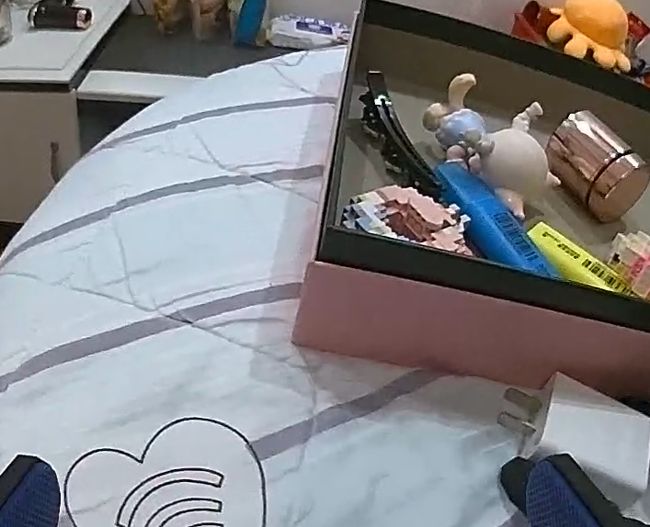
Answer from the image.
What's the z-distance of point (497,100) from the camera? 0.376 m
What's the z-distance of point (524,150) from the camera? 0.275 m
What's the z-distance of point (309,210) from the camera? 0.270 m
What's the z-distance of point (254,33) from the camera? 1.047 m
